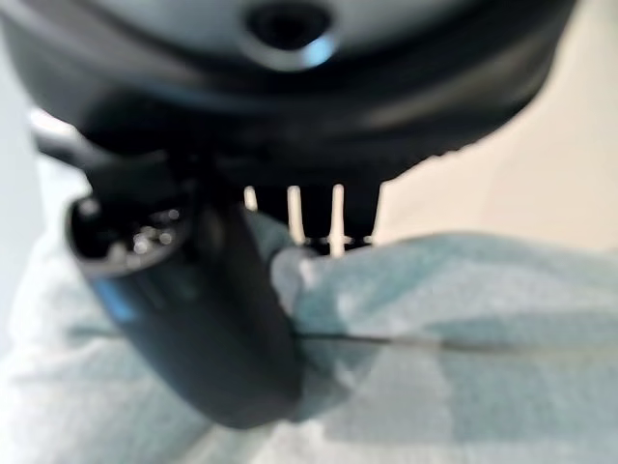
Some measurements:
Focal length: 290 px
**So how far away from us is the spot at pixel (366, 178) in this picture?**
around 7.8 centimetres

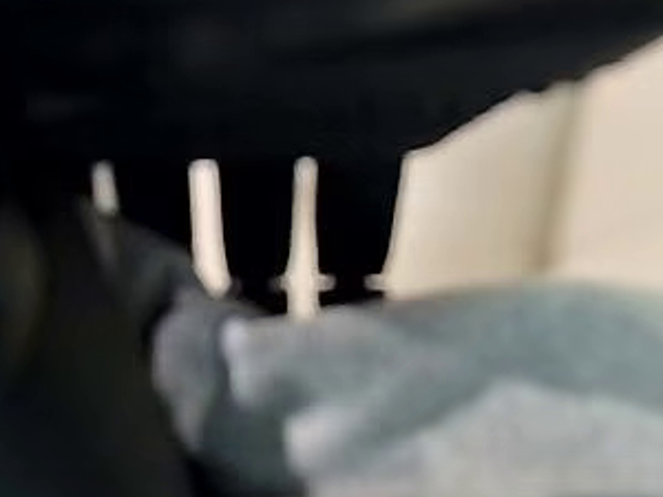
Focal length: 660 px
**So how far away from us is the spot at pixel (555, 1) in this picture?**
around 6.5 centimetres

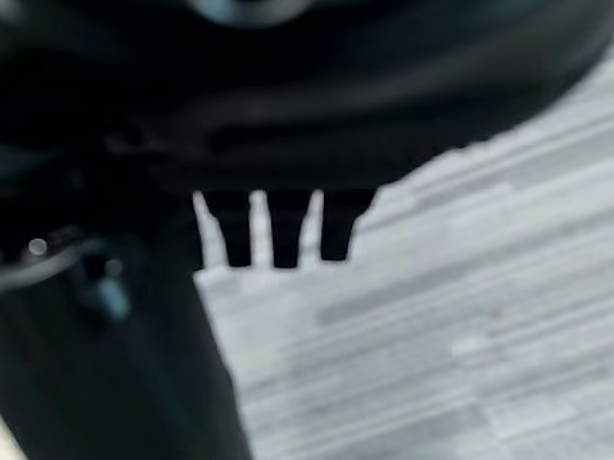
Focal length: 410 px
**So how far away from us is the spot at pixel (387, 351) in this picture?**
around 60.8 centimetres

